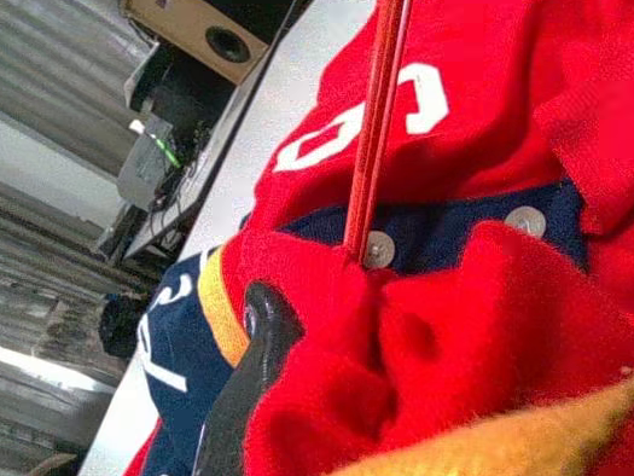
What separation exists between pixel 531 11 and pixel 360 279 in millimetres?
119

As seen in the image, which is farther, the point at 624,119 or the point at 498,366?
the point at 624,119

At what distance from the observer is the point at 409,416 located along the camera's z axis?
6.2cm

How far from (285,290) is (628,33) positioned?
0.421 feet

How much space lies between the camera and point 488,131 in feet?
0.42

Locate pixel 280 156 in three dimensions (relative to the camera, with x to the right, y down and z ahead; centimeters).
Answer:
(-1.2, -2.7, 16.5)

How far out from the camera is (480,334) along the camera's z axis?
6.6cm

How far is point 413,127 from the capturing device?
14.4cm

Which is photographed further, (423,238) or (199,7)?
(199,7)

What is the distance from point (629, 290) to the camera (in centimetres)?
10.9

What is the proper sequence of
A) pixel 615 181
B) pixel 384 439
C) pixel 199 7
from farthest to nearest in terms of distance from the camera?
pixel 199 7, pixel 615 181, pixel 384 439

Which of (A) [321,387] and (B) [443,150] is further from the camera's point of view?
(B) [443,150]

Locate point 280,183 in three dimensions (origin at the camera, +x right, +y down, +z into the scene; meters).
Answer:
(-0.010, -0.015, 0.140)

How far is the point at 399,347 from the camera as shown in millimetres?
69

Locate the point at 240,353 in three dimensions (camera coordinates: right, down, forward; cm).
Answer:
(-2.0, 3.0, 12.6)

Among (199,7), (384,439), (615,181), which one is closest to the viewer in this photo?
(384,439)

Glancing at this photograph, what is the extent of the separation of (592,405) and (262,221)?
9.7 centimetres

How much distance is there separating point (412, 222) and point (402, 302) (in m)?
0.06

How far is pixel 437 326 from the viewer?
0.07m

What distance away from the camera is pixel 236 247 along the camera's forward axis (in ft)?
0.44

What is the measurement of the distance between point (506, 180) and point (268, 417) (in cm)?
9.7

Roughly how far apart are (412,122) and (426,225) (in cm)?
3.4

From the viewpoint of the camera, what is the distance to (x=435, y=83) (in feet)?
0.51
